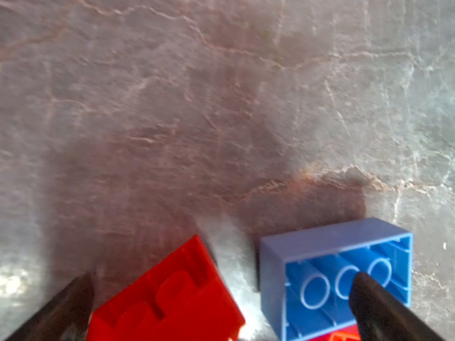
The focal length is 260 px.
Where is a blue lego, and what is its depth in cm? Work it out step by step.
Pixel: (313, 261)
Edge pixels: (261, 294), (411, 267)
Span in pixels = sqrt((411 - 261)^2 + (294 - 267)^2) = 152 px
Physical span ≈ 6.6 cm
Depth = focal length * physical span / span in pixels = 260 * 6.6 / 152 = 11.3 cm
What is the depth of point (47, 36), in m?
0.089
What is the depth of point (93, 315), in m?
0.097
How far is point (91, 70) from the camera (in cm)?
9.4
